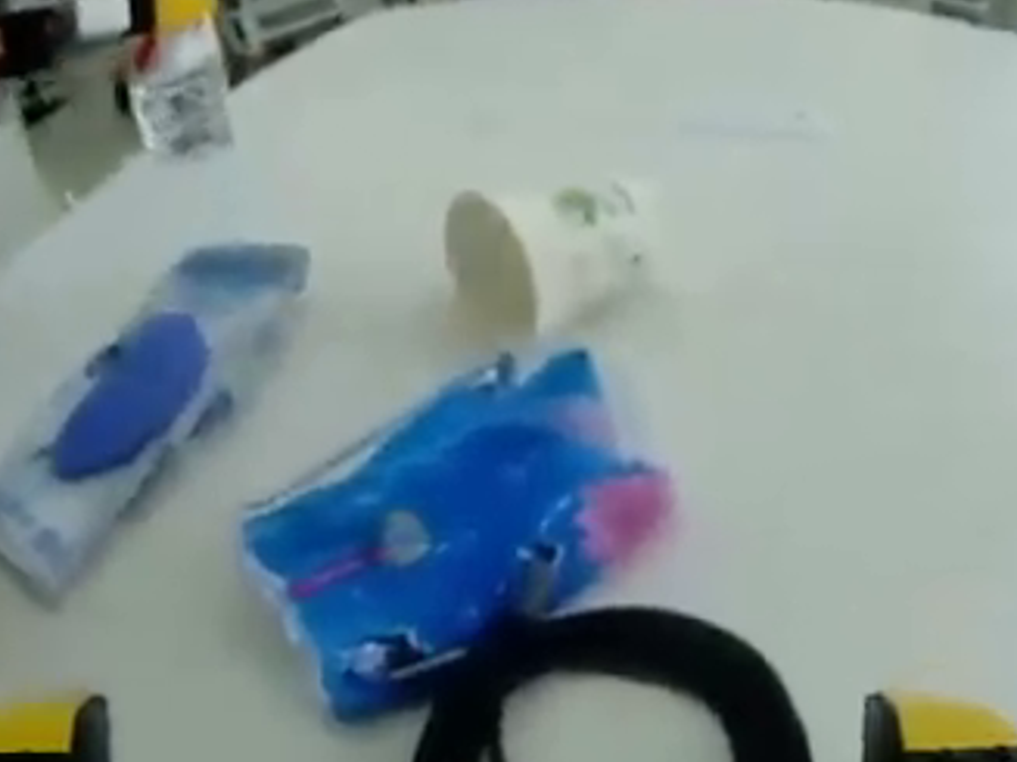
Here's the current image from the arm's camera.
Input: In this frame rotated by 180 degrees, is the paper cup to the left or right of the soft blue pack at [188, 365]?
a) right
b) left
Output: b) left
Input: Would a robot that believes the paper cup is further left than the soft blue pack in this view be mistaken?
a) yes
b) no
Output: a) yes
